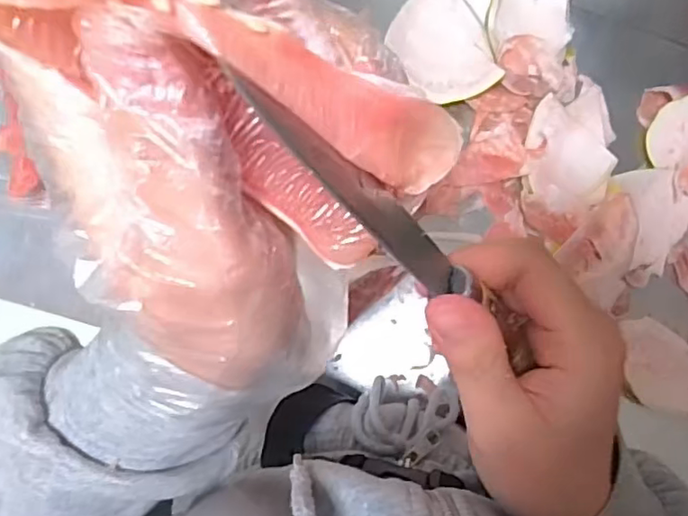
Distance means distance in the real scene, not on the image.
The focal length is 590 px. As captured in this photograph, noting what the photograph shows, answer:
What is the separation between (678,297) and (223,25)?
51.0 centimetres

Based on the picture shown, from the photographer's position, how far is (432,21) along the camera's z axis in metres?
0.551

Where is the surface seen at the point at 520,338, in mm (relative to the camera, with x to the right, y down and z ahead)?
(67, 30, 213)

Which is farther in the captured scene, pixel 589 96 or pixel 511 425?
pixel 589 96

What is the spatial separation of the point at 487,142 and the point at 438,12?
12.8 cm

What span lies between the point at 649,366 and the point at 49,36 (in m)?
0.507

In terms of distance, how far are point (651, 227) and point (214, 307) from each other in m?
0.476

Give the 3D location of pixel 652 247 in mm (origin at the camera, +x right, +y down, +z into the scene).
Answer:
(287, -11, 510)

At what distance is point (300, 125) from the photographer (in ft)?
0.478

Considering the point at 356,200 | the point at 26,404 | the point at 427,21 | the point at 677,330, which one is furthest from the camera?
the point at 427,21

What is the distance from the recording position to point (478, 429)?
7.66 inches

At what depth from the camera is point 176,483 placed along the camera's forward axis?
0.229 meters

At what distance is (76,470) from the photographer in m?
0.208

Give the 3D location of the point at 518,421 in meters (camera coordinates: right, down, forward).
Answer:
(0.060, 0.056, 0.191)

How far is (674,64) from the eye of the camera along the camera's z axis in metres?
0.577

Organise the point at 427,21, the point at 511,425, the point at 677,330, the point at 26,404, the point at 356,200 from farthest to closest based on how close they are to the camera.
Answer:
the point at 427,21
the point at 677,330
the point at 26,404
the point at 511,425
the point at 356,200

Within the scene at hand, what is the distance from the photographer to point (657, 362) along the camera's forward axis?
48.6 cm

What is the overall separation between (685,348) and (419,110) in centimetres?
44.5

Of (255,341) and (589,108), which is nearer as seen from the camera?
(255,341)

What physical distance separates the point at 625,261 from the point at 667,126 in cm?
14.7

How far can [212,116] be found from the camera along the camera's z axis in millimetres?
140

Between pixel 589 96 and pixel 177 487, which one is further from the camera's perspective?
pixel 589 96

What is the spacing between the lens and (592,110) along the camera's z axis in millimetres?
512
